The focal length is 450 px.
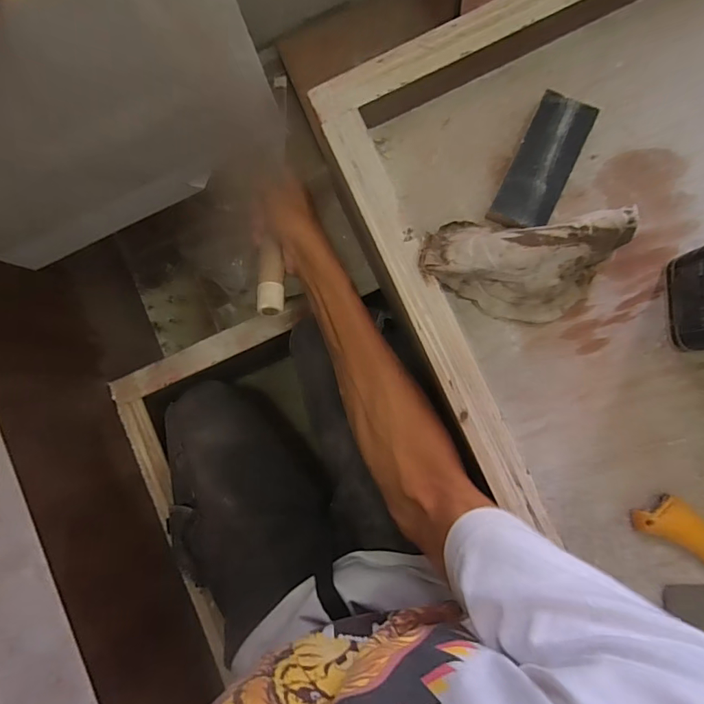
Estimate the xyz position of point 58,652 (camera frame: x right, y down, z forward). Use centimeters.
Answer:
(-23.0, 23.6, 35.7)

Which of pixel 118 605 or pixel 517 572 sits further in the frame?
pixel 118 605

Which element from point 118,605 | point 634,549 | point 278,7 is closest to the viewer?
point 634,549

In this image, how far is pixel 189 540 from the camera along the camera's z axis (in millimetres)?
527

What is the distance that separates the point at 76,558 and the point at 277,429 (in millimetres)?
227

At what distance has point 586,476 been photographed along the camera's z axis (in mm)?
409

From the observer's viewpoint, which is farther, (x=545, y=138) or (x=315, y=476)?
(x=315, y=476)

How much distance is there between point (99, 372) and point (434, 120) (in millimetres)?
510

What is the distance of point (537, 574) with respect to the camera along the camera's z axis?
25.4 centimetres

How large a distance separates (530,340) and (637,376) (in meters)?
0.099

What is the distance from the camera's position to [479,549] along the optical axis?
11.25 inches

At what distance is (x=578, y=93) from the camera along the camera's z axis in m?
0.432

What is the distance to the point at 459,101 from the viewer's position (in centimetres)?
44.0

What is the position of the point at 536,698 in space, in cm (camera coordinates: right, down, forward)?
(8.0, 15.0, 19.7)

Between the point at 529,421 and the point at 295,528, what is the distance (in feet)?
0.885

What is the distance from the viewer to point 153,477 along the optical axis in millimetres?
590

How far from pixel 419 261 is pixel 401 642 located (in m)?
0.278

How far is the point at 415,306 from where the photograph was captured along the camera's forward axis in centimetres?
38.8

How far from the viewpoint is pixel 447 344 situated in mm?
384

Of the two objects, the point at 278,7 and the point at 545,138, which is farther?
the point at 278,7

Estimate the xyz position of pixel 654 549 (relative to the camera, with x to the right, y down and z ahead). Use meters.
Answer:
(0.264, 0.173, 0.397)

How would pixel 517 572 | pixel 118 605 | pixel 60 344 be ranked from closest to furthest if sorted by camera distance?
pixel 517 572
pixel 118 605
pixel 60 344

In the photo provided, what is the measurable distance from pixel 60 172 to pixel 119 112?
0.083 m
